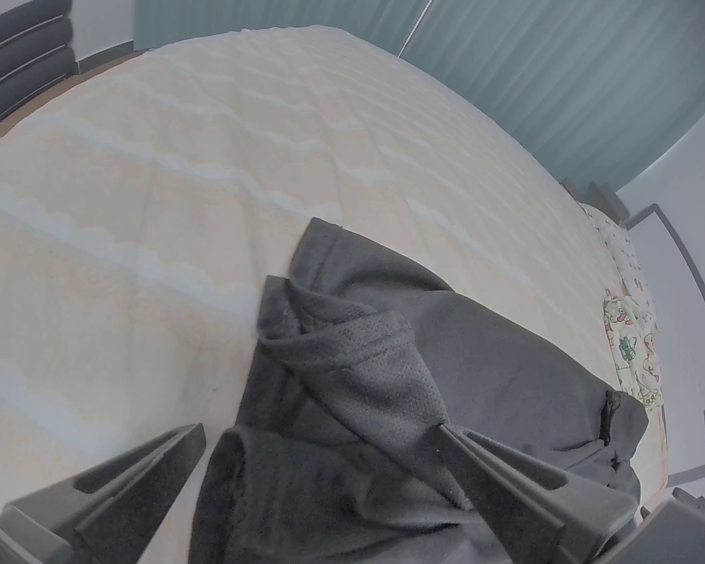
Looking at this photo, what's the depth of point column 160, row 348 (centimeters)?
Approximately 8.4 centimeters.

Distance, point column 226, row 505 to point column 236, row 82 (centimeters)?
They're about 35.5 centimeters apart.

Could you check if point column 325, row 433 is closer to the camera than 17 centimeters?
yes

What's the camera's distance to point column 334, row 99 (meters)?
Estimated at 0.284 meters.

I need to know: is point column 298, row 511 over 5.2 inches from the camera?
no

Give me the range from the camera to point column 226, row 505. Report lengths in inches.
About 2.4 inches from the camera.

